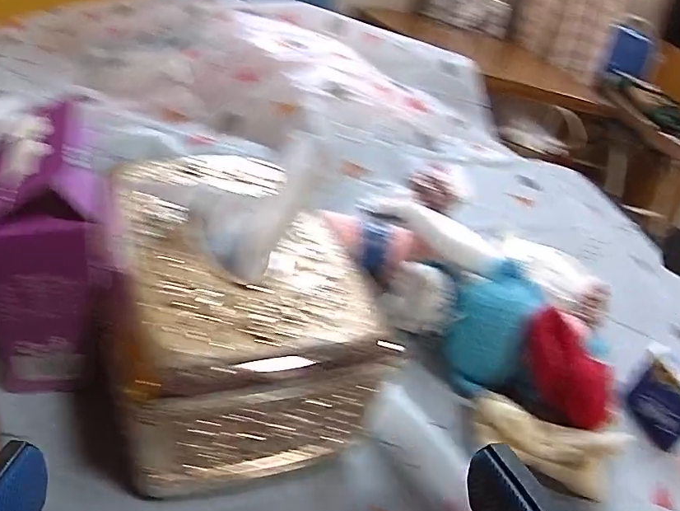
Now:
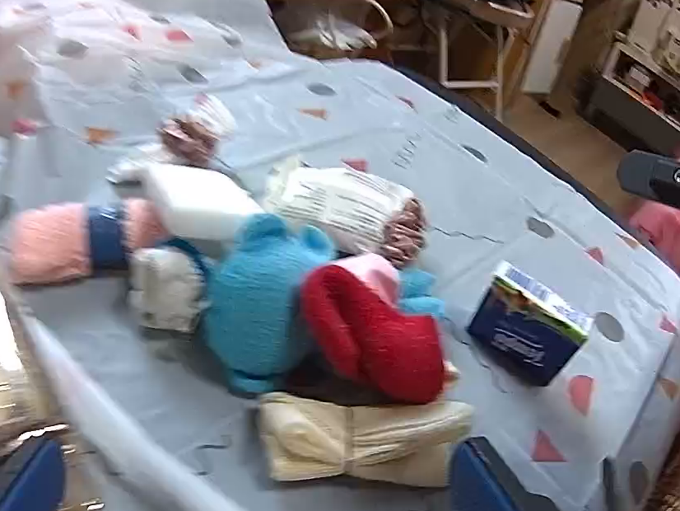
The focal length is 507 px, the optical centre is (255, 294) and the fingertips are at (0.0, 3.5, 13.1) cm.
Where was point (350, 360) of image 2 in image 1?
[550, 381]
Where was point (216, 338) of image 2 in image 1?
[457, 343]
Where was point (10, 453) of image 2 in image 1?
[369, 354]
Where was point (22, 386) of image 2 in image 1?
[375, 312]
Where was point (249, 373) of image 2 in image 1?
[470, 377]
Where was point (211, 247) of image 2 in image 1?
[461, 275]
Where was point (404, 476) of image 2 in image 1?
[573, 481]
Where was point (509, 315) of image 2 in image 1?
[656, 386]
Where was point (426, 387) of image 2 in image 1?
[596, 418]
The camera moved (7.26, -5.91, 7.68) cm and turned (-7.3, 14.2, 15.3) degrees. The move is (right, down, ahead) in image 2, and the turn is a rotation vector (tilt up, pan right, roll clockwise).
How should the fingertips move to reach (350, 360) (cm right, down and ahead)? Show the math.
Match in image 1: (550, 381)
Lens distortion: significant, but it mostly cancels in the depth
Without the rotation = (550, 381) rotated by (7.3, -14.2, -15.3) degrees = (403, 254)
Disparity in y = 254 − 360 = -106 px
Pixels from centre = 254 − 294 = -40 px
Depth = (focal length × move down − pixels from centre × move ahead) / disparity = (507 × (-5.91) − (-40) × 7.68) / (-106) = (-2996.37 − (-307.2)) / (-106) = -2689.17 / (-106) = 25.4 cm
Right of the camera = (x − centre x) × depth / focal length = (350 − 255) × 25.4 / 507 = 4.8 cm
Down from the camera = (y − centre y) × depth / focal length = (360 − 294) × 25.4 / 507 = 3.3 cm
From the fingertips = (right, down, depth) − fingertips = (4.8, 3.3, 25.4) − (0.0, 3.5, 13.1) = (4.8, -0.2, 12.3) cm
Would the fingertips close on that exact spot? no
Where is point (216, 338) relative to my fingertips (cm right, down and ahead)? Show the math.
Match in image 1: (457, 343)
Lens distortion: too large to triangulate
Depth ≈ 26.8 cm
Right of the camera = (x − centre x) × depth / focal length = (216 − 255) × 26.8 / 507 = -2.1 cm
Down from the camera = (y − centre y) × depth / focal length = (338 − 294) × 26.8 / 507 = 2.3 cm
From the fingertips = (right, down, depth) − fingertips = (-2.1, 2.3, 26.8) − (0.0, 3.5, 13.1) = (-2.1, -1.2, 13.7) cm
Would the fingertips close on that exact spot? no
